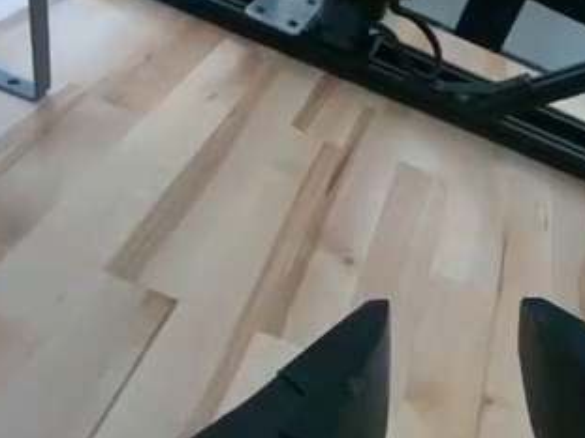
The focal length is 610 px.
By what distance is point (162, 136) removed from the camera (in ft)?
1.421

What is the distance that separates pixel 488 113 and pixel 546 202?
95 millimetres

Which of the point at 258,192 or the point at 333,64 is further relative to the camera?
the point at 333,64

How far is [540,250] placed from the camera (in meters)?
0.437

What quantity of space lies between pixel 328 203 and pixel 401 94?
165mm

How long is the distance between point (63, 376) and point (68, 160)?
148mm

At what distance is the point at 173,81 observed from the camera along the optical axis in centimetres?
47.9

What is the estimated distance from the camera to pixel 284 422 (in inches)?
2.52

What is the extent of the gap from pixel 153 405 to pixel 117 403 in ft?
0.050

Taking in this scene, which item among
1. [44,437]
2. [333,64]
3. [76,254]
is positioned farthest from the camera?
[333,64]

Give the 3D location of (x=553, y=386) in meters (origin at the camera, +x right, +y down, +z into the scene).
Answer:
(0.038, 0.024, 0.084)

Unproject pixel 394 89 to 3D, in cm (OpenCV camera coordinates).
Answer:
(9.1, -11.5, 53.1)

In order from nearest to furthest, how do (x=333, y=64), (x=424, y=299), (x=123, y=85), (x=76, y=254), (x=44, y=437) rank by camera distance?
(x=44, y=437) < (x=76, y=254) < (x=424, y=299) < (x=123, y=85) < (x=333, y=64)

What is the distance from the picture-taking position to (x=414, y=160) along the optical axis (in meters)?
0.479

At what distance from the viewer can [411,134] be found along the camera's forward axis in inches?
19.87

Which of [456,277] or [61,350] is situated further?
[456,277]

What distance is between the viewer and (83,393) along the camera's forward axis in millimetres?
296

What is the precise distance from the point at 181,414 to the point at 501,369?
0.602 ft

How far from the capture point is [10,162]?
386mm

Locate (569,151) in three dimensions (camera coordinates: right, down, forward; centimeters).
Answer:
(24.9, -6.1, 51.5)

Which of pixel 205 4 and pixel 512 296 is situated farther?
pixel 205 4

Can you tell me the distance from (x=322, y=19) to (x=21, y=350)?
0.360 metres

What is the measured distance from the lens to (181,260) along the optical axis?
36.2cm
